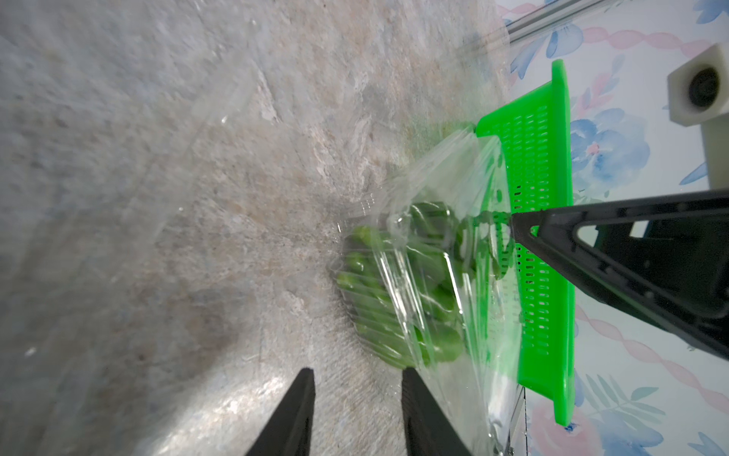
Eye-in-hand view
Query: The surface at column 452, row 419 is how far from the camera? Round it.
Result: 14 centimetres
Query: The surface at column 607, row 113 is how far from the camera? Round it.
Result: 50 centimetres
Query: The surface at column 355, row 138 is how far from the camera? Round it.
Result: 17 centimetres
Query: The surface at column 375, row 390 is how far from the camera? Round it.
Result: 18 centimetres
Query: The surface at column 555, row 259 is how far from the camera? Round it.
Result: 18 centimetres
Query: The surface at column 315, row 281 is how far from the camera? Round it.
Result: 14 centimetres
